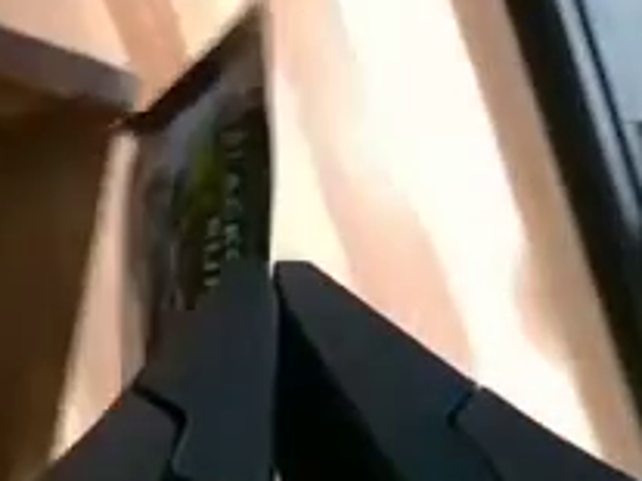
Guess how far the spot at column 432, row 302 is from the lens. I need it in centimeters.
30.0

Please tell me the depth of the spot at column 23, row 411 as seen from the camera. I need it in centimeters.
19.5

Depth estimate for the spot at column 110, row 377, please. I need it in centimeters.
22.6

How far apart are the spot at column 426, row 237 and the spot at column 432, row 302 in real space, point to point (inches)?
0.7

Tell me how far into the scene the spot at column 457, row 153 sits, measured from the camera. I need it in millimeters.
308

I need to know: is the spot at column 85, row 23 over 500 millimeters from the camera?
No

